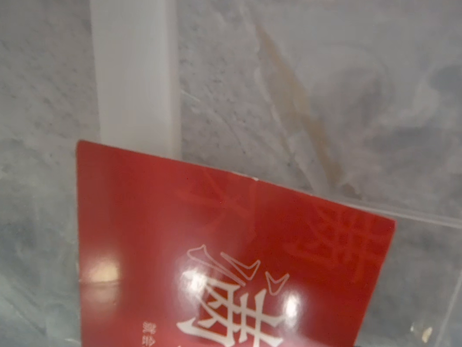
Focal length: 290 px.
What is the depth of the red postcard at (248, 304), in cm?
9.8
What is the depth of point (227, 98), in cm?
9.2
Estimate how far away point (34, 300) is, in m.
0.140
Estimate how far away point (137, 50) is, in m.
0.095
